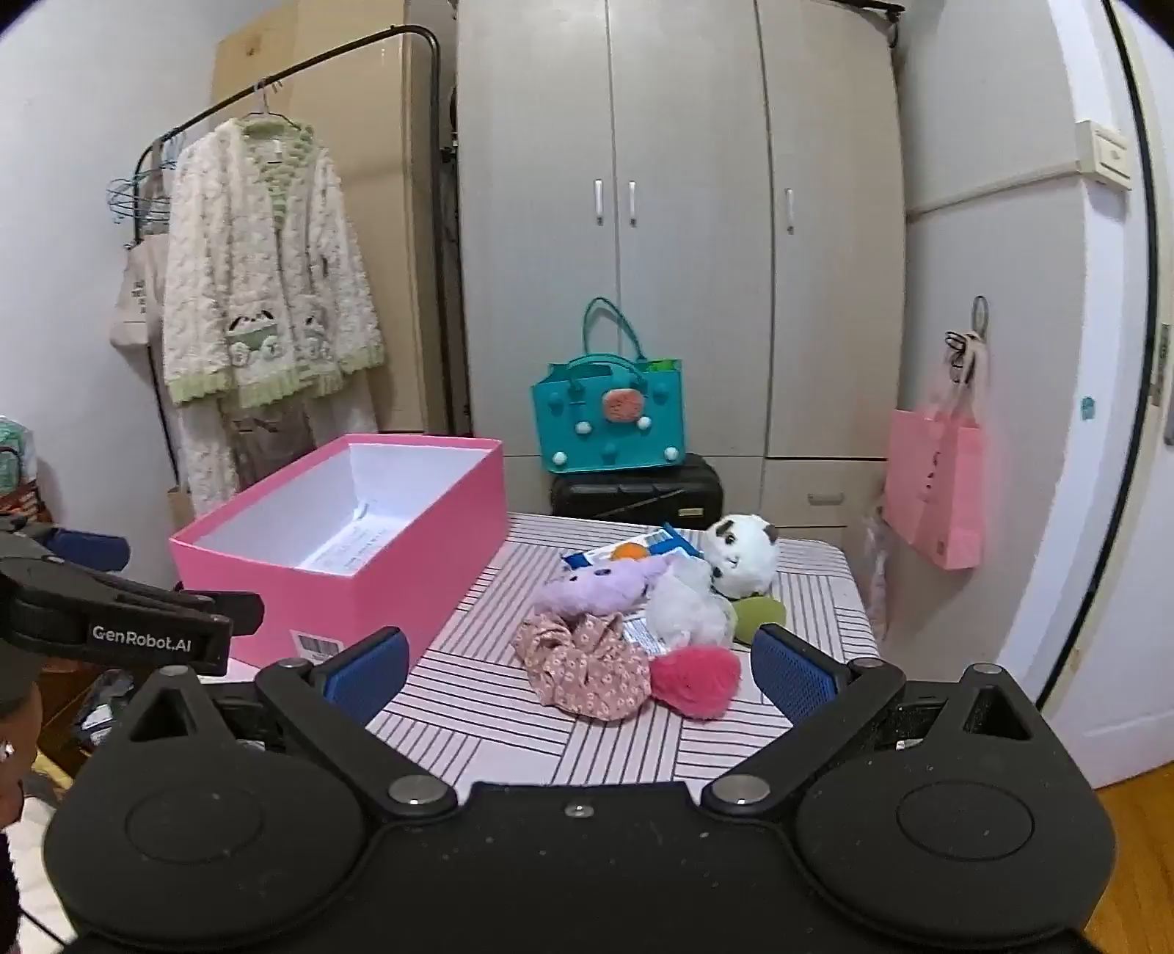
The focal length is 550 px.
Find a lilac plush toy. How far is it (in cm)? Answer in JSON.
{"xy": [613, 588], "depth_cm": 39.4}
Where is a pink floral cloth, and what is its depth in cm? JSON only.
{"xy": [588, 671], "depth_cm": 35.2}
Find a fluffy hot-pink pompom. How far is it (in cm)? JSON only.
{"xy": [695, 680], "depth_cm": 33.6}
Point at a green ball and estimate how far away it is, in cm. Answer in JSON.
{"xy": [752, 610], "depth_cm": 40.0}
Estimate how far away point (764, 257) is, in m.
1.052
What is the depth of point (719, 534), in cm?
45.4
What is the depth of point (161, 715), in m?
0.069
